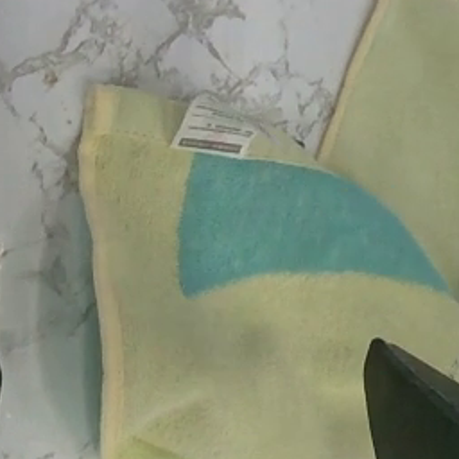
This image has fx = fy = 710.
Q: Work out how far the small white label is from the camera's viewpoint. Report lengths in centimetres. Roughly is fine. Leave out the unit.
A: 27
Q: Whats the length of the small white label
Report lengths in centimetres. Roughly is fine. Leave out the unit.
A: 3
